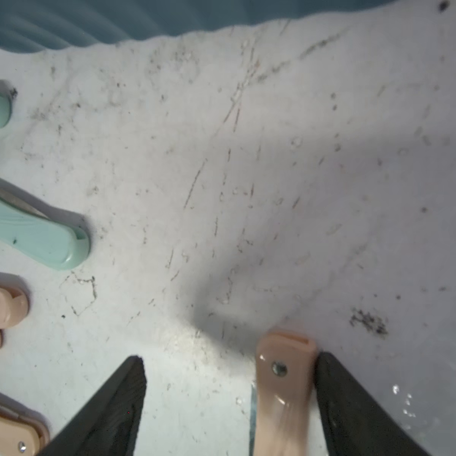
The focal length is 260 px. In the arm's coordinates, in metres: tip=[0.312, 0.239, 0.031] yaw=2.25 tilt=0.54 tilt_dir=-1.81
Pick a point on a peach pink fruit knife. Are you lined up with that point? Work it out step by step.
Peach pink fruit knife: pixel (284, 387)
Where the gripper would land: (239, 351)
Error right in the picture ≈ 0.020 m
Error up in the picture ≈ -0.004 m
Picture right, in the arm's axes = (cos(yaw), sin(yaw)) = (cos(2.25), sin(2.25)) = (-0.628, 0.778)
Picture up, in the arm's axes = (-sin(yaw), cos(yaw)) = (-0.778, -0.628)
Move = error right × picture right + error up × picture up = 0.020 × (-0.628, 0.778) + (-0.004) × (-0.778, -0.628) = (-0.009, 0.018) m
New position = tip + move = (0.312, 0.239) + (-0.009, 0.018) = (0.303, 0.257) m
Distance to move = √((-0.009)² + 0.018²) = 0.02012 m
Lined up (within 0.02 m)? 0.02012 ≥ 0.02, so no
